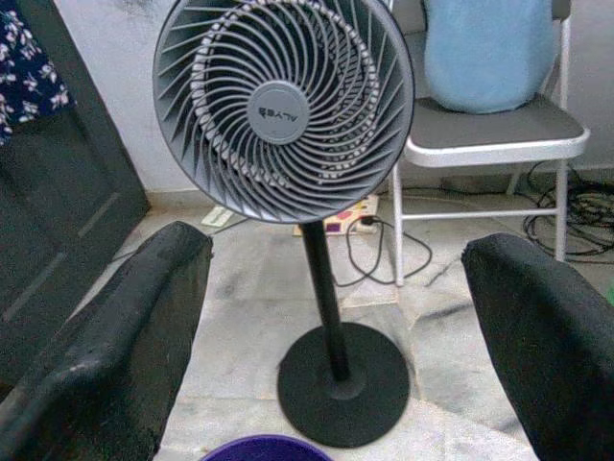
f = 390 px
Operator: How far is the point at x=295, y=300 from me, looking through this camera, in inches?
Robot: around 41.4 in
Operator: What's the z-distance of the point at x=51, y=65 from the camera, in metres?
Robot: around 0.977 m
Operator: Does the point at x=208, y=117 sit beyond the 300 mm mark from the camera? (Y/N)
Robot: Y
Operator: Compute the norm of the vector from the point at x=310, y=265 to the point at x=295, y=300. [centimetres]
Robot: around 42.1 cm
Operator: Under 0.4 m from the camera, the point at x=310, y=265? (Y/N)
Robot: N
